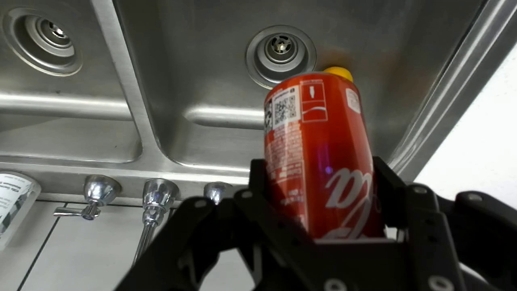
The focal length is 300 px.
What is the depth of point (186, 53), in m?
0.458
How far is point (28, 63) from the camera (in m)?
0.471
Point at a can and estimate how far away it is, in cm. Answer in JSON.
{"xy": [318, 133], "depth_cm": 13.8}
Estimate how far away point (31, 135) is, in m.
0.486
